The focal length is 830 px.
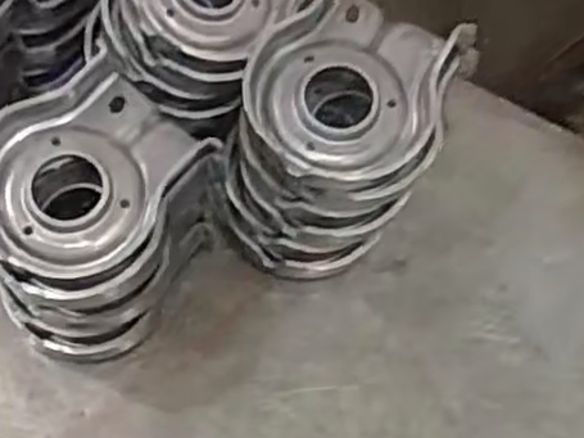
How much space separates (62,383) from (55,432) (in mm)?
31

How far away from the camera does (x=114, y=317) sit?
18.27 inches

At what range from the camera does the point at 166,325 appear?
50.9 cm

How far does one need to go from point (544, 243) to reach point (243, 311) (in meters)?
0.206

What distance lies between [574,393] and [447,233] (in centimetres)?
12.9

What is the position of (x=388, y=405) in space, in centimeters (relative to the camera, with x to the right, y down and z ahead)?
(5.8, 11.3, 50.0)

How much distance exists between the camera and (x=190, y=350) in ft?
1.653

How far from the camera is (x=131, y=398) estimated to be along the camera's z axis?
485 millimetres

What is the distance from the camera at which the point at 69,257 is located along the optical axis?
427mm

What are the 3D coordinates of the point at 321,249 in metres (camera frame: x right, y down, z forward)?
(0.017, 0.020, 0.509)

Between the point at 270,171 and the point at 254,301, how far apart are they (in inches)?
3.73

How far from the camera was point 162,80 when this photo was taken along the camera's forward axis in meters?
0.510

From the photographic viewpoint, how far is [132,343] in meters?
0.497

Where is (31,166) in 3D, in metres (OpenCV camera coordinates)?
(-0.141, -0.028, 0.442)

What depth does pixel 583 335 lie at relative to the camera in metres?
0.537

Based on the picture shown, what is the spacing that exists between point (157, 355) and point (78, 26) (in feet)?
0.768

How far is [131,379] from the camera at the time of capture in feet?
1.610
